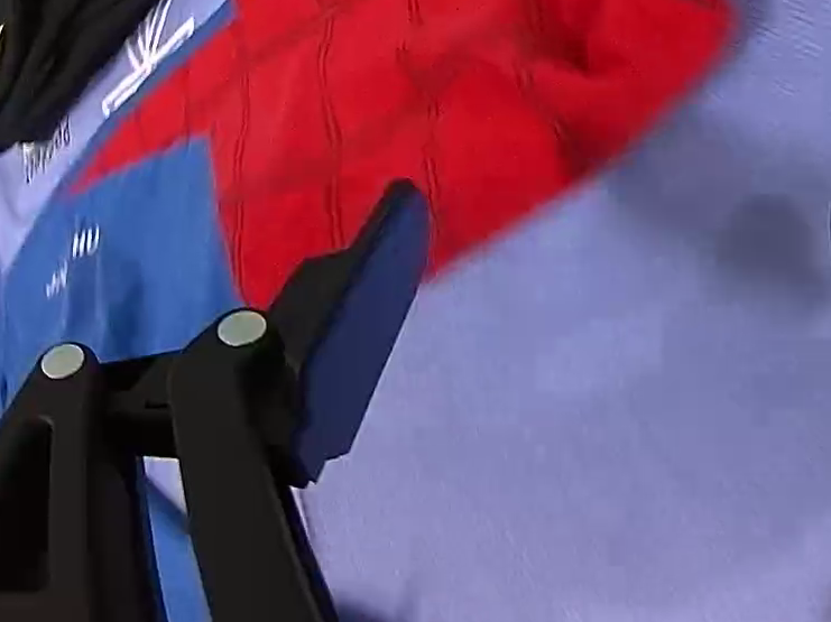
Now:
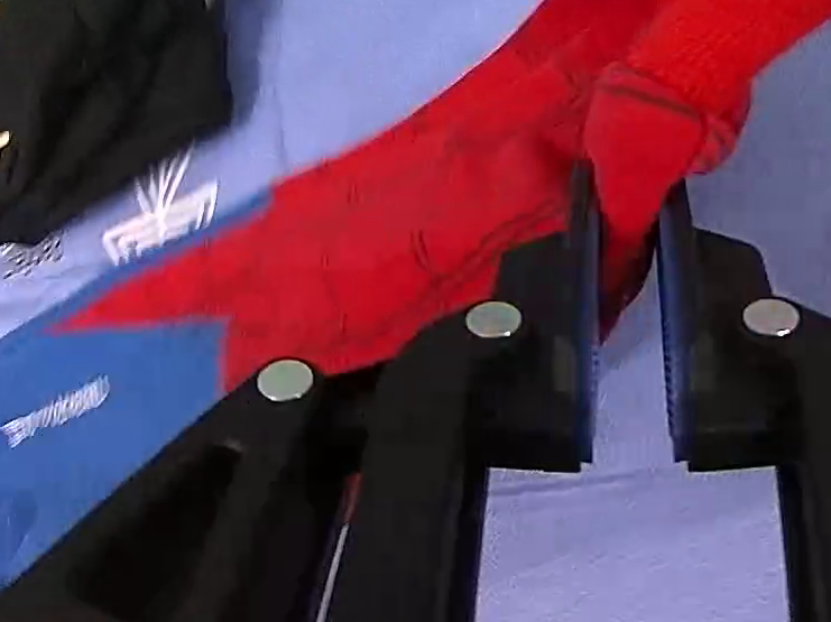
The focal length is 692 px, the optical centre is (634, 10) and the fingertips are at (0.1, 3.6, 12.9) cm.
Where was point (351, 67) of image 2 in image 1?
out of view
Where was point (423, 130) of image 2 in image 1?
out of view
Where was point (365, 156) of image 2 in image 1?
out of view
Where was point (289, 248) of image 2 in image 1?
[259, 55]
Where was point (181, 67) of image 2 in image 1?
out of view
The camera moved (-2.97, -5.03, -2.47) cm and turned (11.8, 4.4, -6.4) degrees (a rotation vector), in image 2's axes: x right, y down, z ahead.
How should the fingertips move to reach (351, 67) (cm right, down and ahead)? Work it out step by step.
In image 1: out of view, so can't triangulate
Estimated depth: about 29.1 cm
Right of the camera: about -12.7 cm
Down from the camera: about 2.6 cm
From the fingertips = (right, down, depth) - fingertips = (-12.7, 2.6, 29.1) - (0.1, 3.6, 12.9) = (-12.8, -1.0, 16.2) cm
If I closed now, would that point be between the fingertips? no
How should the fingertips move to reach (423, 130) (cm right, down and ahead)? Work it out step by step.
In image 1: out of view, so can't triangulate
Estimated depth: about 24.1 cm
Right of the camera: about -7.7 cm
Down from the camera: about 4.4 cm
From the fingertips = (right, down, depth) - fingertips = (-7.7, 4.4, 24.1) - (0.1, 3.6, 12.9) = (-7.8, 0.8, 11.2) cm
If I closed now, would that point be between the fingertips? no
